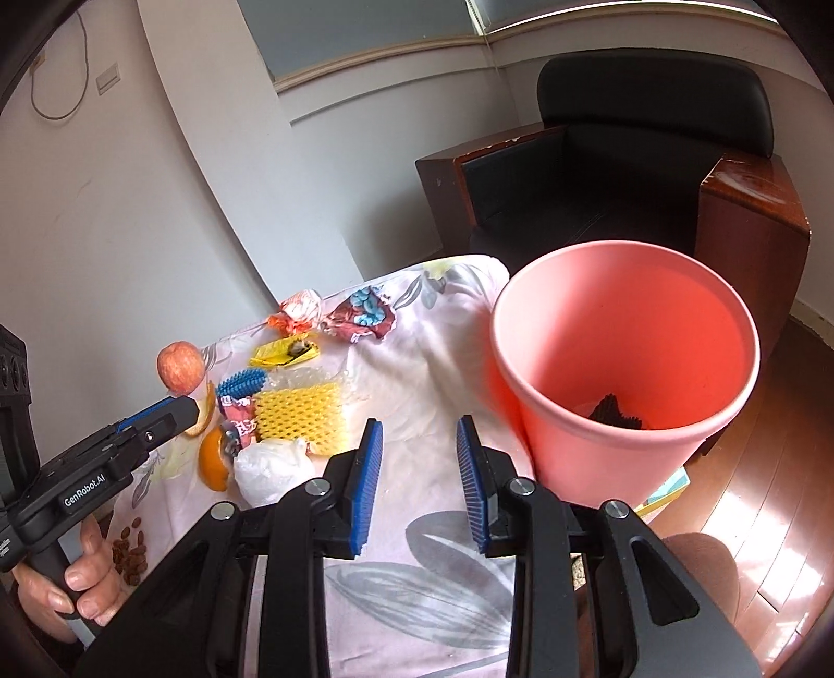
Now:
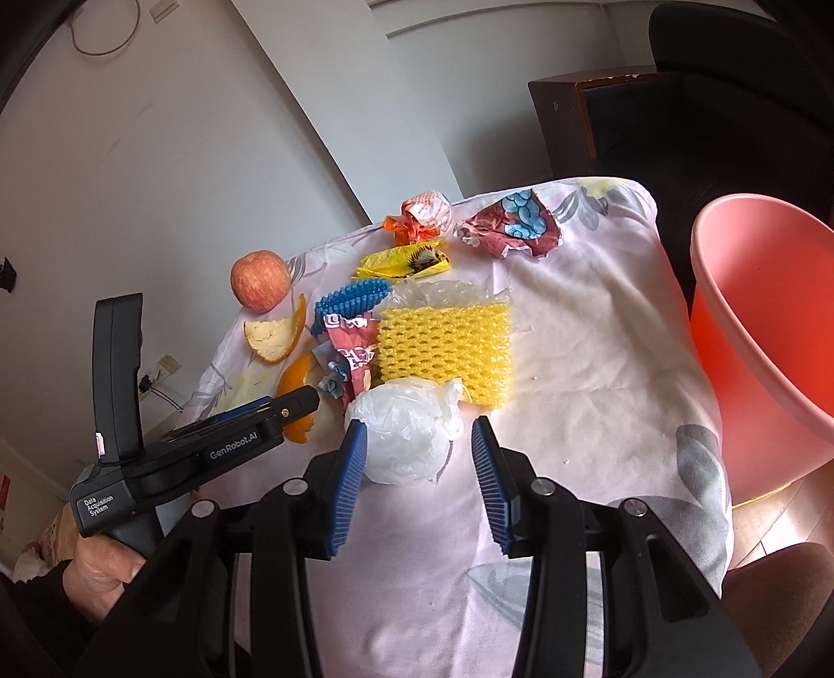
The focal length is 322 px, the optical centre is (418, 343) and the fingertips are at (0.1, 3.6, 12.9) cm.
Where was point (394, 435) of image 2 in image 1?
[261, 475]
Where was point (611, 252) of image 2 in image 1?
[438, 326]
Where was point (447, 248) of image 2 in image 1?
[317, 337]
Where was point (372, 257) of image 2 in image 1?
[262, 348]
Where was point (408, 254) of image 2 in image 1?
[286, 346]
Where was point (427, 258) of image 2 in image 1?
[299, 348]
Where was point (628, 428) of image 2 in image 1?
[432, 463]
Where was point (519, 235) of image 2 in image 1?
[365, 324]
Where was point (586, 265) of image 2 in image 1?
[413, 341]
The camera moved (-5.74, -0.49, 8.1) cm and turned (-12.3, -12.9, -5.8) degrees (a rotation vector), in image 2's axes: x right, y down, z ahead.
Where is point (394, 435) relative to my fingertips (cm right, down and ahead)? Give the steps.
Match in image 1: (261, 475)
Lens distortion: too large to triangulate
Depth by eye ≈ 14.2 cm
Right of the camera = (x − centre x) × depth / focal length = (394 − 418) × 14.2 / 322 = -1.1 cm
Down from the camera = (y − centre y) × depth / focal length = (435 − 343) × 14.2 / 322 = 4.1 cm
From the fingertips = (right, down, depth) − fingertips = (-1.1, 4.1, 14.2) − (0.1, 3.6, 12.9) = (-1.2, 0.5, 1.3) cm
Is that point where the fingertips would close? maybe
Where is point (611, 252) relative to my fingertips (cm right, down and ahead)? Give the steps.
Match in image 1: (438, 326)
Lens distortion: too large to triangulate
Depth by eye ≈ 21.3 cm
Right of the camera ≈ 15.2 cm
Down from the camera ≈ -7.2 cm
From the fingertips = (right, down, depth) − fingertips = (15.2, -7.2, 21.3) − (0.1, 3.6, 12.9) = (15.1, -10.8, 8.4) cm
Is that point where the fingertips would close? no
